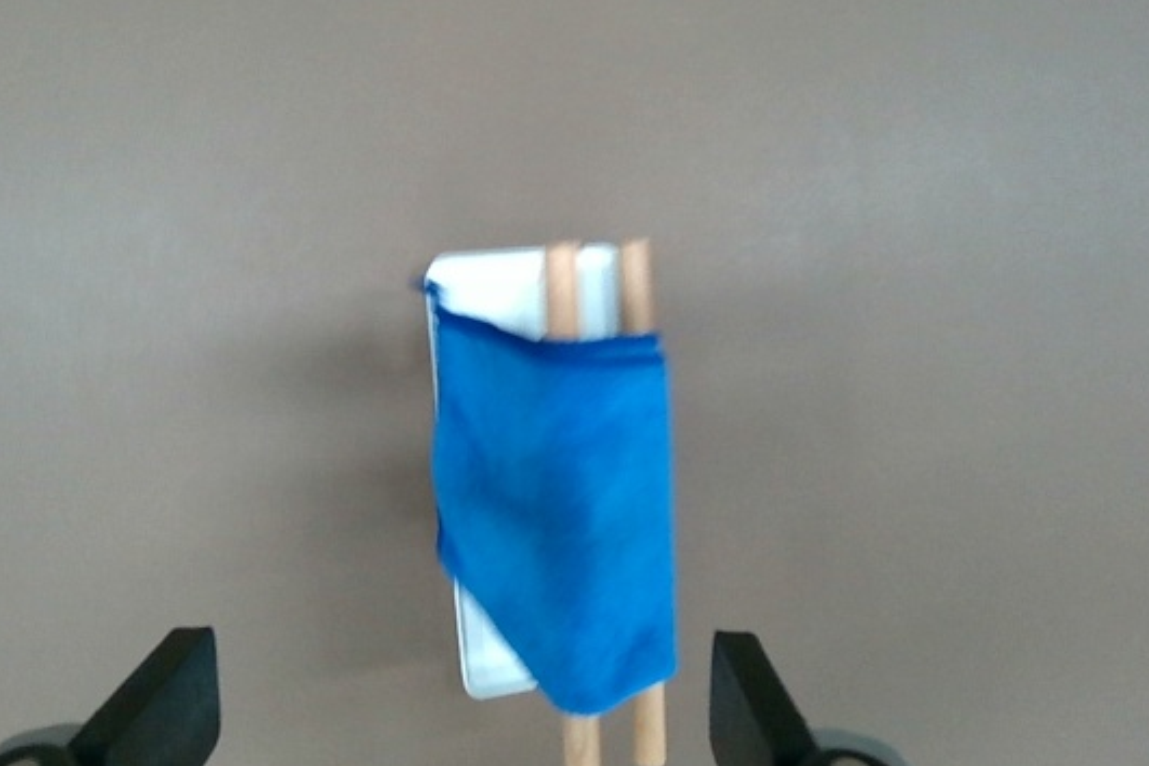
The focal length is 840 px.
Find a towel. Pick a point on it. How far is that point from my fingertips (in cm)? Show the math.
Where the fingertips would meet: pixel (464, 683), depth ≈ 16.4 cm
Towel: pixel (550, 427), depth ≈ 33.8 cm
Ahead = object depth - fingertip depth = 33.8 - 16.4 = 17.4 cm
Right of the fingertips ≈ 2.4 cm
Down from the fingertips ≈ -3.8 cm
Total distance = √(ahead² + right² + down²) = √(17.4² + 2.4² + (-3.8)²) = 18.0 cm
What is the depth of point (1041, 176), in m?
0.529
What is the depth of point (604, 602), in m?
0.341
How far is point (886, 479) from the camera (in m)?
0.517
